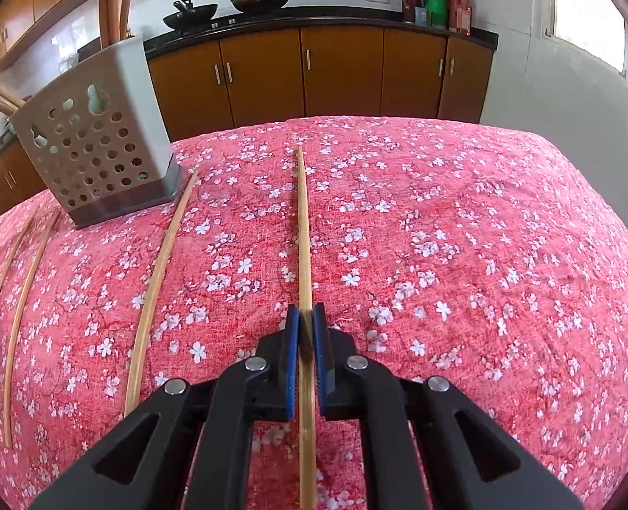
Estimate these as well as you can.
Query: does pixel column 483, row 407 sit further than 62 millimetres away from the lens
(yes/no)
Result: yes
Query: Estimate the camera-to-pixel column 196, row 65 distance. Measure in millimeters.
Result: 896 millimetres
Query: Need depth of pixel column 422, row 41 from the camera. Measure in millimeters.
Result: 920 millimetres
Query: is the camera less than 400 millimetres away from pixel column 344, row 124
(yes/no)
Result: yes
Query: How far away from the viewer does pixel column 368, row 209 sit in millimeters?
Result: 181 millimetres
